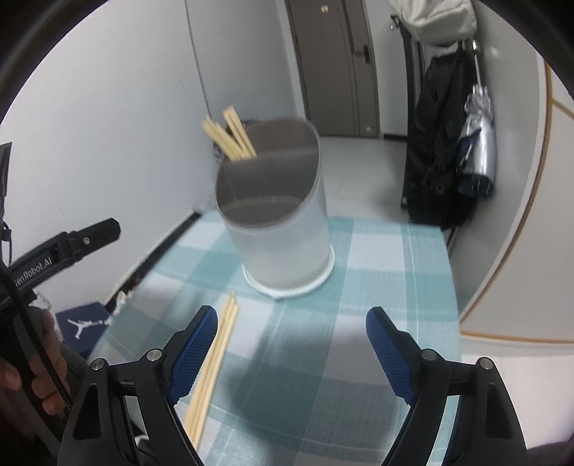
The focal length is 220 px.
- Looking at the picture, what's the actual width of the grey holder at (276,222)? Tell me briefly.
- I'd put it at 98 mm.
